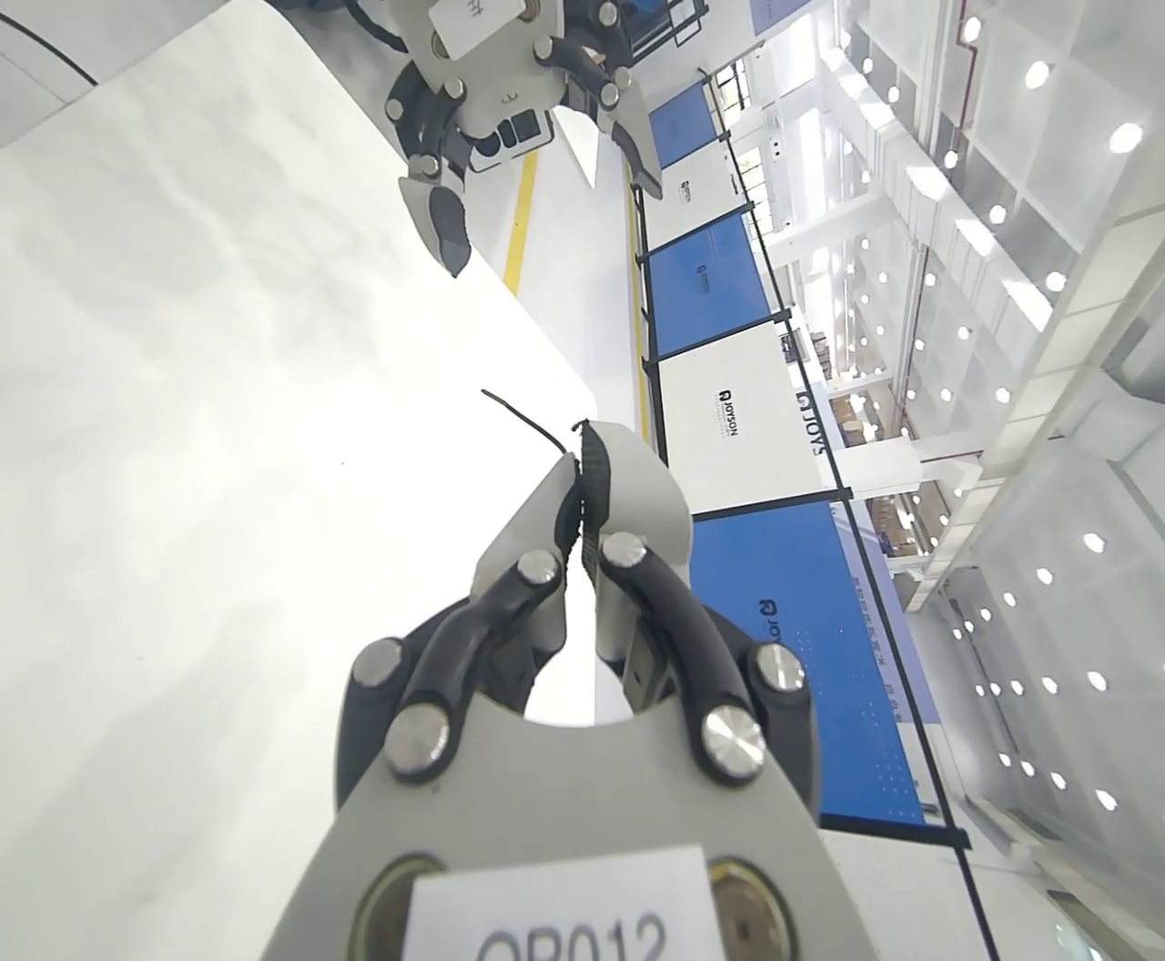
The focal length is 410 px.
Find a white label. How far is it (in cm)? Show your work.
Position in the image: (644, 905)
Edges: (410, 903), (713, 903)
Apparent size = 713 − 410 = 303 px
Actual size ≈ 3.2 cm
Depth = focal length × actual size ÷ apparent size = 410 × 3.2 ÷ 303 = 4.3 cm
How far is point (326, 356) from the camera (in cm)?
30.5
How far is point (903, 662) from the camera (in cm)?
178.4
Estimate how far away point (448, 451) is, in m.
0.394
